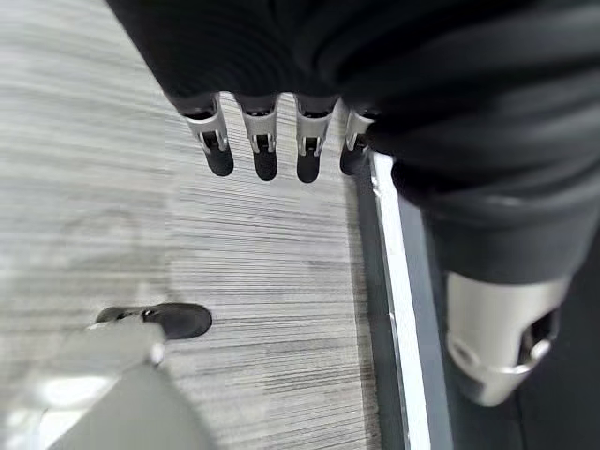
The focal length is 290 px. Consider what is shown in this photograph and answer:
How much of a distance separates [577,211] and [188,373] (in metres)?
0.61

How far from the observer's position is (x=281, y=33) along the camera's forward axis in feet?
0.21

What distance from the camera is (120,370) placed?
26.1cm

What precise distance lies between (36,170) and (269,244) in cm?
44.2

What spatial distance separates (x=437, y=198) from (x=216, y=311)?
58.3 cm

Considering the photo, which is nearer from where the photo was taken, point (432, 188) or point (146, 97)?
point (432, 188)

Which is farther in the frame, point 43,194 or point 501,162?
point 43,194

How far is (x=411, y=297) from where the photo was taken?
1.970ft

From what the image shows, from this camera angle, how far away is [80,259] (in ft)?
1.69

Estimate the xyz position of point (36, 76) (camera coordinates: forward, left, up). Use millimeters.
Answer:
(550, 514, 315)

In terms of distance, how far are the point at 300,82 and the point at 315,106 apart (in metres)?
0.02

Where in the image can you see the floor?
(112, 141)

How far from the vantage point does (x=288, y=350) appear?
628 millimetres

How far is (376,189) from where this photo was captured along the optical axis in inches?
25.49

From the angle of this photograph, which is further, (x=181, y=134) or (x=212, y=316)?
(x=181, y=134)

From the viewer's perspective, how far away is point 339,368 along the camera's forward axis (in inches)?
26.28

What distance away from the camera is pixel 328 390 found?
2.119 ft

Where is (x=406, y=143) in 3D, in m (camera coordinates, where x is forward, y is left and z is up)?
(0.066, -0.022, 0.022)
